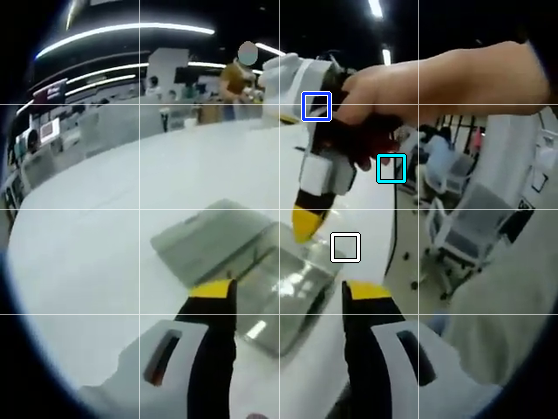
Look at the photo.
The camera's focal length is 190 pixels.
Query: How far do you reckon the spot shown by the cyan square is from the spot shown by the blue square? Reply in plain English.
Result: Close to 86.2 cm.
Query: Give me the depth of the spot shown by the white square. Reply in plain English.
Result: Maybe 31.6 cm.
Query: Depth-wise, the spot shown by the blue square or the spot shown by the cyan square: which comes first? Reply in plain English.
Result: Should be the spot shown by the blue square.
